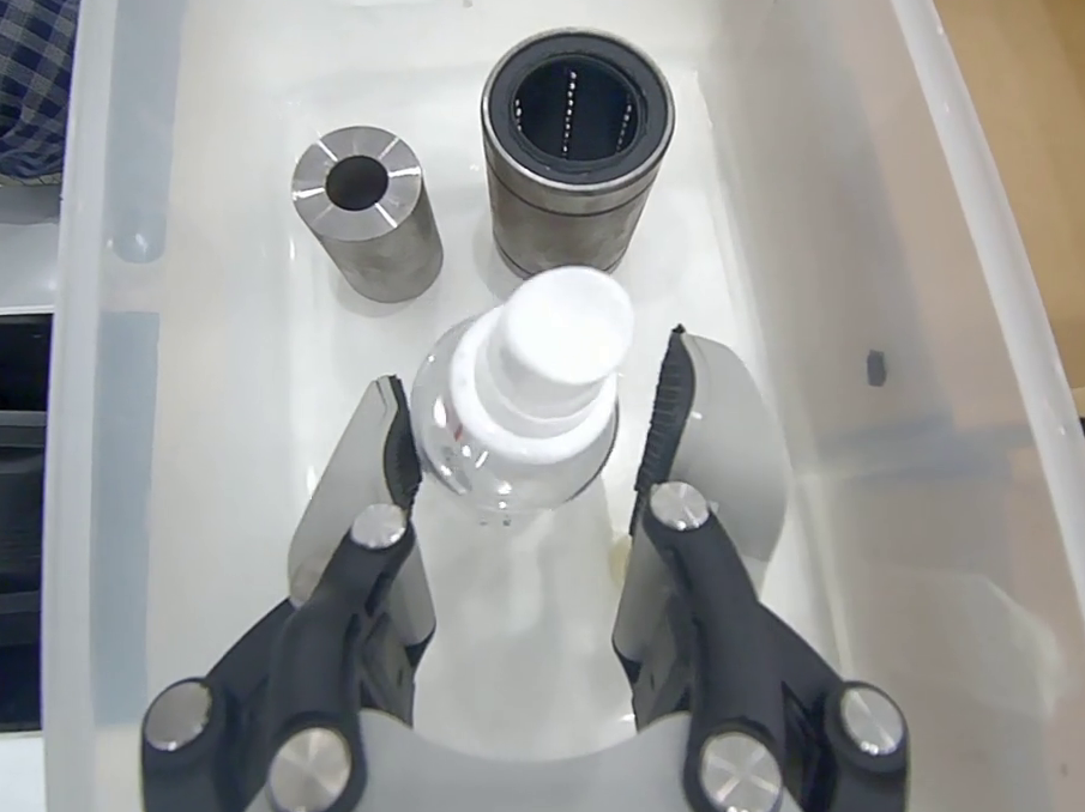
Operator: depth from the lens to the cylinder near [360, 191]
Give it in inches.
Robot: 6.8 in
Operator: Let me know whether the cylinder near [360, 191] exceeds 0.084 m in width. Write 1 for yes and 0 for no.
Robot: 0
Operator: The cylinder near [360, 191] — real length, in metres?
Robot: 0.057 m
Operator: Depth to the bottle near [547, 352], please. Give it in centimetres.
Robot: 8.3 cm
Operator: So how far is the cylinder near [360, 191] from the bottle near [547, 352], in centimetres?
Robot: 11.8 cm
